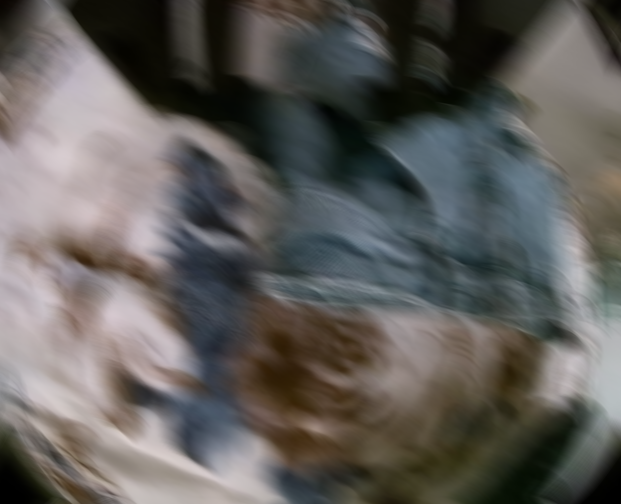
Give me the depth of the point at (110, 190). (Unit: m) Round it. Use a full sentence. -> The camera's distance to the point at (110, 190) comes out to 0.06 m.
